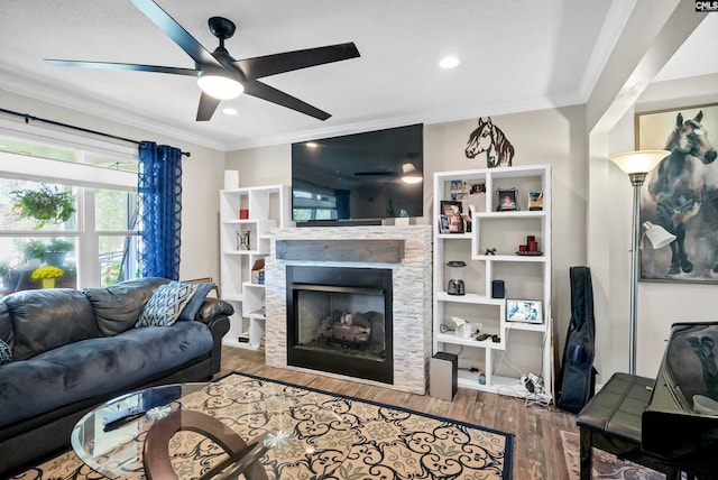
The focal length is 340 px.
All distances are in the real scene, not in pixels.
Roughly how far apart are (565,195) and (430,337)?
5.62ft

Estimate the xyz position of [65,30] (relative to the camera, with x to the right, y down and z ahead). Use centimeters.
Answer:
(-171, -122, 199)

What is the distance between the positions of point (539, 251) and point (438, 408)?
5.10 ft

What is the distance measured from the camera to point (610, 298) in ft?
8.90

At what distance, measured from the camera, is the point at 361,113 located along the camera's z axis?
3.37 m

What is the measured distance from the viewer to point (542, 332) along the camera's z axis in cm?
289

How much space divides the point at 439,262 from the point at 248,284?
2.26 meters

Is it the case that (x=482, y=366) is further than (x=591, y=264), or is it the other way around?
(x=482, y=366)

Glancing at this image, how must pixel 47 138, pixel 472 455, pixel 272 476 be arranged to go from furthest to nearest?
pixel 47 138, pixel 472 455, pixel 272 476

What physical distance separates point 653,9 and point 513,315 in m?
2.19

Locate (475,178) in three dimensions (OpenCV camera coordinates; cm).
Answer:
(109, -57, 318)

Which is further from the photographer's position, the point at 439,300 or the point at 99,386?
the point at 439,300

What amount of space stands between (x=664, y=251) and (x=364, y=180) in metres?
2.47

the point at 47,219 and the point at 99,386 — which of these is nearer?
the point at 99,386

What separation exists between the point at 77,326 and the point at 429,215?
3.15 m

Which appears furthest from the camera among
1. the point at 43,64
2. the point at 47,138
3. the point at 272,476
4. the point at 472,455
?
the point at 47,138

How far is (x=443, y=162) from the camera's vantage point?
3367 millimetres

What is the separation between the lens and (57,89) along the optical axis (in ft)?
9.21

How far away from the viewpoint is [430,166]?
3418mm

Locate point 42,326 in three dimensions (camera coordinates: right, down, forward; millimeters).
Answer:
(-2298, 630, 2465)

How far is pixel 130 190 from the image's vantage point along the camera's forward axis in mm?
3547

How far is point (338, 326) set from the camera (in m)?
3.47

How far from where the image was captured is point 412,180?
123 inches
